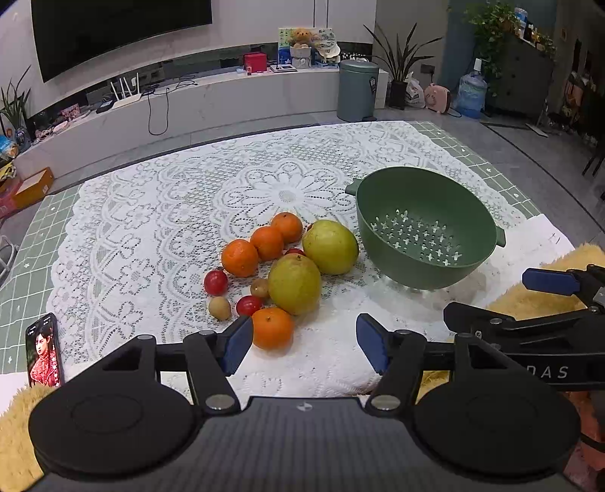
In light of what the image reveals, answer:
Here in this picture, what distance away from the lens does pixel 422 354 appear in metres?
0.084

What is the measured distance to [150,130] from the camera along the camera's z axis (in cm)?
147.8

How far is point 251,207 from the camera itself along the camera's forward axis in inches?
17.98

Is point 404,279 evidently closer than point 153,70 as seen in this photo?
Yes

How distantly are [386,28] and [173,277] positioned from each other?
2309mm

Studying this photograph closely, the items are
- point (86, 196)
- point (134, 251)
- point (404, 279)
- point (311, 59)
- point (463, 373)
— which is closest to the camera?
point (463, 373)

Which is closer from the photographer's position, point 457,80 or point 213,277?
point 213,277

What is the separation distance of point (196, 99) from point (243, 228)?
1.490 meters

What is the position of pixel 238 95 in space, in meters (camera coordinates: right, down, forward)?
(-0.413, -0.989, 1.546)

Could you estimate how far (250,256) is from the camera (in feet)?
1.122

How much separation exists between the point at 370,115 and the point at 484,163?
129.7cm

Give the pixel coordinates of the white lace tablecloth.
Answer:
(181,211)

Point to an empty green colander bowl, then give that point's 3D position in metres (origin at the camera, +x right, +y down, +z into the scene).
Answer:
(423, 223), at (0.197, -0.049, 0.434)

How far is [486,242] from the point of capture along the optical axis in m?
0.323

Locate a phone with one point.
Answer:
[42,349]

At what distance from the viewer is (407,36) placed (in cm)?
163.3

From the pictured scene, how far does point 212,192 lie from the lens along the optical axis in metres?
0.490

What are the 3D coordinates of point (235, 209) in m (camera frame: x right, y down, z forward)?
(-0.112, -0.072, 0.454)

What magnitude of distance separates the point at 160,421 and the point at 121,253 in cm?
42.8

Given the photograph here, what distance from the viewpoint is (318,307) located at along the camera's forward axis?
336 millimetres
